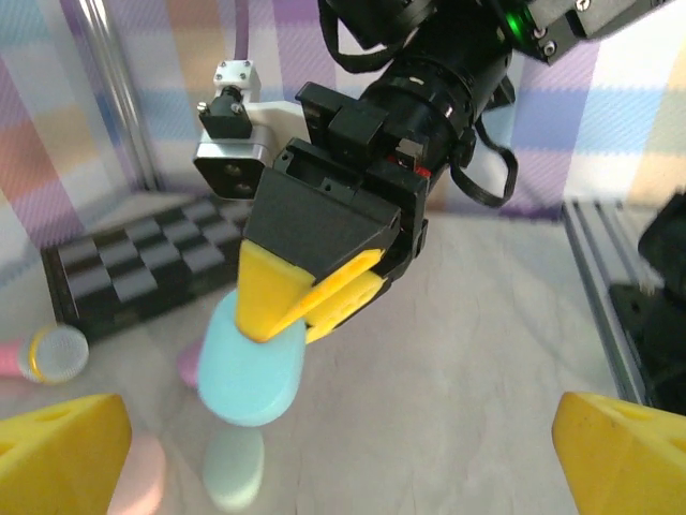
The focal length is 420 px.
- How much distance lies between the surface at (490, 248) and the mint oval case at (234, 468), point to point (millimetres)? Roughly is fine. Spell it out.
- four hundred five millimetres
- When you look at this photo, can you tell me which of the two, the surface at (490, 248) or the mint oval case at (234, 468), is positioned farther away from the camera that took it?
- the surface at (490, 248)
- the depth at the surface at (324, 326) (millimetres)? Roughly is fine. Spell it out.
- two hundred seven millimetres
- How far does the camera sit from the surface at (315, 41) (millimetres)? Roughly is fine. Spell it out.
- six hundred fourteen millimetres
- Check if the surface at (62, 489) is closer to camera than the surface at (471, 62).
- yes
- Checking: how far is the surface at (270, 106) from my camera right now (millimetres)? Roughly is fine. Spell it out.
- two hundred fourteen millimetres
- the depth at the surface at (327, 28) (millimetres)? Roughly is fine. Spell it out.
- two hundred twenty-four millimetres
